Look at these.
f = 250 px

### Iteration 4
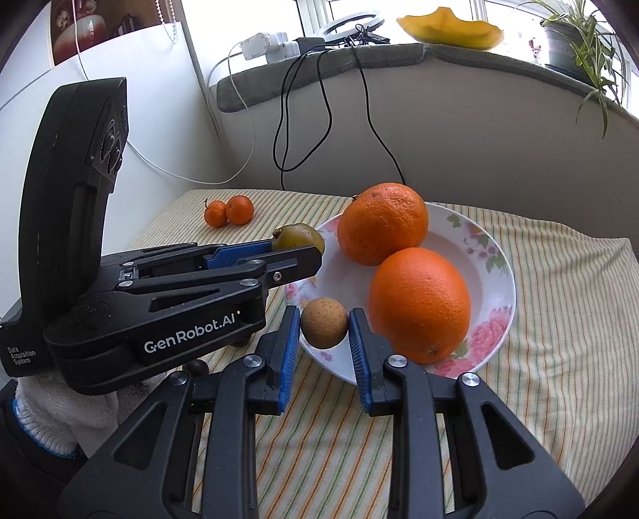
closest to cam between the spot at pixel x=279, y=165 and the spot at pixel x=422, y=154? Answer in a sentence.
It looks like the spot at pixel x=422, y=154 is nearer.

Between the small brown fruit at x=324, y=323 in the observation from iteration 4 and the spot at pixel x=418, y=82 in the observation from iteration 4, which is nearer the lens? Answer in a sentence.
The small brown fruit at x=324, y=323 in the observation from iteration 4 is the nearer one.


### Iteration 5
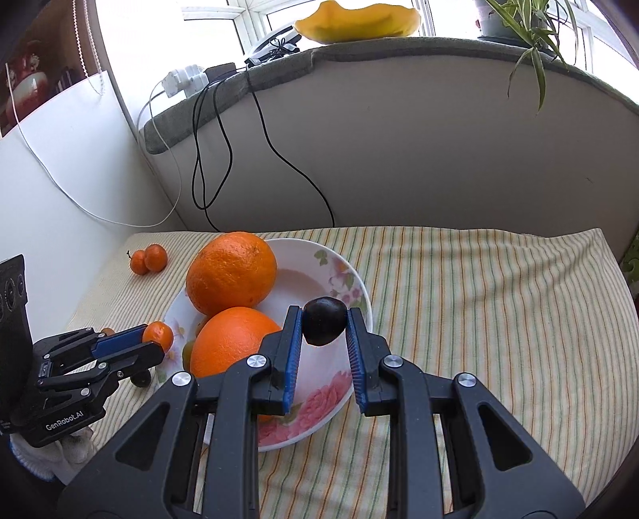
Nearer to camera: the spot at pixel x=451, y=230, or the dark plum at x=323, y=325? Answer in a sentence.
It's the dark plum at x=323, y=325.

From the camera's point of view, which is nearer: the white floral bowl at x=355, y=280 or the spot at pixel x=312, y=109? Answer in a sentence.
That would be the white floral bowl at x=355, y=280.

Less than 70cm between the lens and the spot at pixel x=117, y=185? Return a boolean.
True

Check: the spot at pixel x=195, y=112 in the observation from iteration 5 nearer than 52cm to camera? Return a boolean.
True

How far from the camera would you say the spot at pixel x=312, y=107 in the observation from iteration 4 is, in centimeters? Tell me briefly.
Roughly 37.5cm.

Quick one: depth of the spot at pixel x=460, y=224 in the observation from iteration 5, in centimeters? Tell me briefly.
Around 37.1cm.

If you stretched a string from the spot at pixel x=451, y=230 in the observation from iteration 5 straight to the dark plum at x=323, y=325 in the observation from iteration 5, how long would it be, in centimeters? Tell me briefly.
roughly 17.1cm

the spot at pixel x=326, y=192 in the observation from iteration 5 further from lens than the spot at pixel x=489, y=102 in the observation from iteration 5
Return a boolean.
True

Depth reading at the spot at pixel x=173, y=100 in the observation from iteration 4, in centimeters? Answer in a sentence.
The depth is 37.1cm.

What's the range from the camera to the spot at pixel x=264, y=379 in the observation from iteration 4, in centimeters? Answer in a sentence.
That's 7.3cm.

